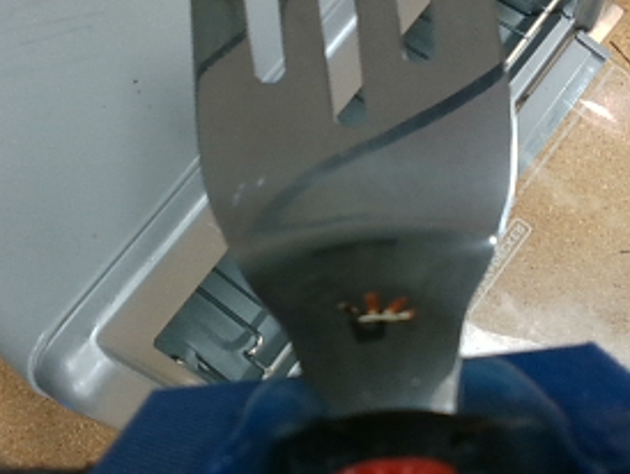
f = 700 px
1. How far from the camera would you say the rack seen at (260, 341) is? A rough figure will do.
The rack seen at (260, 341) sits 31 centimeters from the camera.
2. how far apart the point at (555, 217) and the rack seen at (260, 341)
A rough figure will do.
The point at (555, 217) and the rack seen at (260, 341) are 23 centimeters apart.
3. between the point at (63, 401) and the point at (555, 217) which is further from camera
Comparing the point at (63, 401) with the point at (555, 217), the object at greater depth is the point at (555, 217).
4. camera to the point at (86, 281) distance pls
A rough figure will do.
The estimated depth of the point at (86, 281) from the camera is 20 centimeters.
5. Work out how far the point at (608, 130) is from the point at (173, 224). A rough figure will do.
The direct distance between the point at (608, 130) and the point at (173, 224) works out to 36 centimeters.
